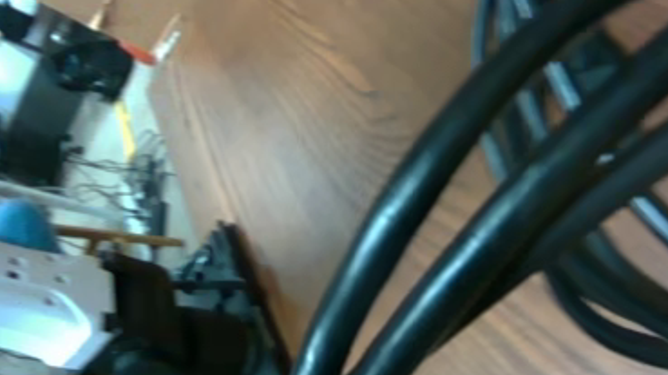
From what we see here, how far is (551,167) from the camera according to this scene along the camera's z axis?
6.9 cm

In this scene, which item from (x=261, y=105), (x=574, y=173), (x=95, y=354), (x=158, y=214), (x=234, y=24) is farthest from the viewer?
(x=158, y=214)

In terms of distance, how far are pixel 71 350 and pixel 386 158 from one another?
27.1 centimetres

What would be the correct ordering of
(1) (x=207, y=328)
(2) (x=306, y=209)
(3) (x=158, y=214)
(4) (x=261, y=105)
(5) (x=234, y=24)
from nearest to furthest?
(1) (x=207, y=328) < (2) (x=306, y=209) < (4) (x=261, y=105) < (5) (x=234, y=24) < (3) (x=158, y=214)

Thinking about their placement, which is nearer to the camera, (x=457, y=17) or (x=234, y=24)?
(x=457, y=17)

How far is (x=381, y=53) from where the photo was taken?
0.518 meters

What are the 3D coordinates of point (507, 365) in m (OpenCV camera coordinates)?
(0.101, 0.104, 0.347)

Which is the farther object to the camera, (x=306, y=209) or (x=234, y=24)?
(x=234, y=24)

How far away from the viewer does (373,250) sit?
2.79 inches

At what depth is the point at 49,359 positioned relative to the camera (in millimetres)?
372

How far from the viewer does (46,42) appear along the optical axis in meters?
3.743

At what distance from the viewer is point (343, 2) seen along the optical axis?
584 millimetres

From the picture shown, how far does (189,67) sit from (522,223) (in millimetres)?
800

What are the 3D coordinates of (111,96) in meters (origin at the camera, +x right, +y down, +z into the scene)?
(-1.488, -0.603, 3.841)

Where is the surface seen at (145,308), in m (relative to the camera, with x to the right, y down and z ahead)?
(-0.133, 0.086, 0.403)

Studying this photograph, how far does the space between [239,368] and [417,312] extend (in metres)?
0.431

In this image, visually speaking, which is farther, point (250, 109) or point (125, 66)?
point (125, 66)

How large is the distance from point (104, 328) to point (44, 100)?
3.980 meters

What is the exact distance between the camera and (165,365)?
1.344 feet

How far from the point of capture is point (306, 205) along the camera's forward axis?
53.1 centimetres

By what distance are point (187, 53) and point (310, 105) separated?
0.342m

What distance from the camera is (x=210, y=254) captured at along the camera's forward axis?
0.582 m

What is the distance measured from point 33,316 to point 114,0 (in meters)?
0.620
